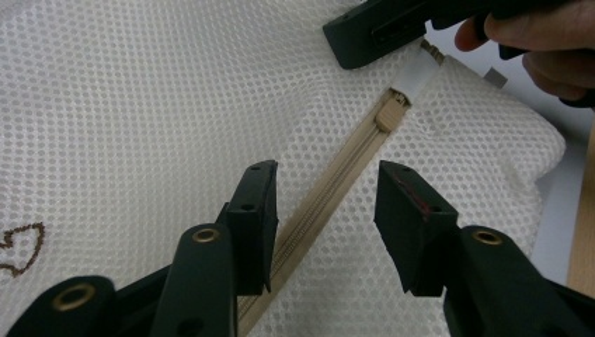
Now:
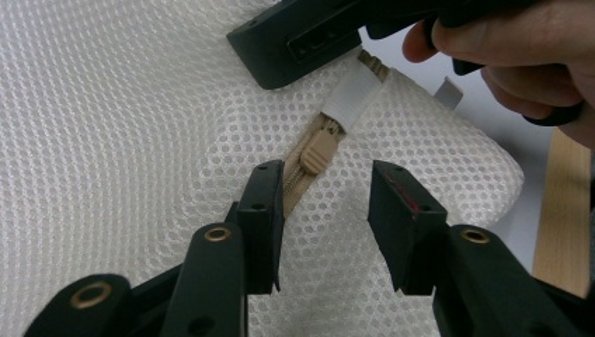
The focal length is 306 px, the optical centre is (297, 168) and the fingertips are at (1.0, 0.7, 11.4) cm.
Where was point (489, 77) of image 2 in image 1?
[529, 65]
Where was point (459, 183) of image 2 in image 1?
[511, 143]
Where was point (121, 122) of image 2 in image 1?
[228, 93]
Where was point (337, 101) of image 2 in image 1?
[403, 78]
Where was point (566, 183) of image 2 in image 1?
out of view
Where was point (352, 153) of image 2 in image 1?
[418, 119]
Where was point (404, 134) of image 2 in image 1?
[461, 103]
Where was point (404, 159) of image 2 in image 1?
[463, 122]
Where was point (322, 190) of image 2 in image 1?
[389, 151]
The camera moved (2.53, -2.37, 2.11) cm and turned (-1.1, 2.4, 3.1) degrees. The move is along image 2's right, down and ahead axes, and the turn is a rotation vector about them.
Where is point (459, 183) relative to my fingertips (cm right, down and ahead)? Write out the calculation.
Same point in image 1: (511, 143)
Lens distortion: small
Without the rotation = (511, 143) rotated by (1.1, -2.4, -3.1) degrees = (491, 127)
Parallax in y = 127 − 183 = -56 px
Pixels from centre = 127 − 168 = -41 px
Depth = (focal length × move down − pixels from centre × move ahead) ÷ parallax = (306 × (-2.37) − (-41) × 2.11) ÷ (-56) = (-725.22 − (-86.51)) ÷ (-56) = -638.71 ÷ (-56) = 11.4 cm
Right of the camera = (x − centre x) × depth ÷ focal length = (459 − 297) × 11.4 ÷ 306 = 6.0 cm
Down from the camera = (y − centre y) × depth ÷ focal length = (183 − 168) × 11.4 ÷ 306 = 0.6 cm
Offset = (right, down, depth) − fingertips = (6.0, 0.6, 11.4) − (1.0, 0.7, 11.4) = (5.0, -0.1, 0.0) cm
Between the fingers? no
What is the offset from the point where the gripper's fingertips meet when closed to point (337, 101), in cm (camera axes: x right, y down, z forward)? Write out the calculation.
Same point in image 1: (403, 78)
Lens distortion: small
Without the rotation = (403, 78) rotated by (1.1, -2.4, -3.1) degrees = (384, 68)
Parallax in x = 384 − 337 = 47 px
Pixels from centre = 384 − 297 = 87 px
Depth = (focal length × move right − pixels from centre × move ahead) ÷ parallax = (306 × 2.53 − 87 × 2.11) ÷ 47 = (774.18 − 183.57) ÷ 47 = 590.61 ÷ 47 = 12.6 cm
Right of the camera = (x − centre x) × depth ÷ focal length = (337 − 297) × 12.6 ÷ 306 = 1.6 cm
Down from the camera = (y − centre y) × depth ÷ focal length = (101 − 168) × 12.6 ÷ 306 = -2.8 cm
Offset = (right, down, depth) − fingertips = (1.6, -2.8, 12.6) − (1.0, 0.7, 11.4) = (0.6, -3.5, 1.2) cm
Between the fingers? no
